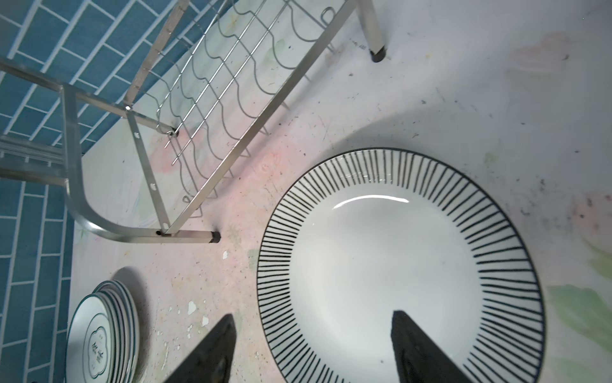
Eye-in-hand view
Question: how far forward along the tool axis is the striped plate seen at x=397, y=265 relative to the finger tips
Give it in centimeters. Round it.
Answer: roughly 8 cm

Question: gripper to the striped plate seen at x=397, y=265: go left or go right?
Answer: right

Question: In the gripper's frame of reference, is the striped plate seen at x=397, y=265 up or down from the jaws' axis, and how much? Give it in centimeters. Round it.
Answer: down by 4 cm

